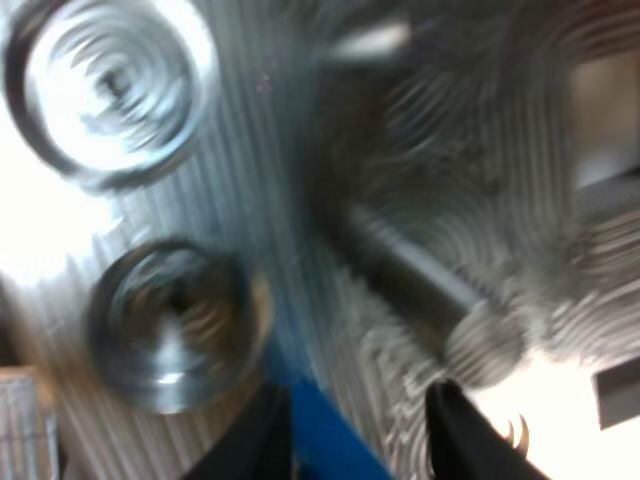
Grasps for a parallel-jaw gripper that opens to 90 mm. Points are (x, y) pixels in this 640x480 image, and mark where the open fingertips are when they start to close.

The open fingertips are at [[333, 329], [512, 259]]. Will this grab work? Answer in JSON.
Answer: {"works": true}

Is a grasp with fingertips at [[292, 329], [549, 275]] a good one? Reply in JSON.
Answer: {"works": true}

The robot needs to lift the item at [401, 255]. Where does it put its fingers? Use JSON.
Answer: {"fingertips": [[369, 354], [478, 230]]}

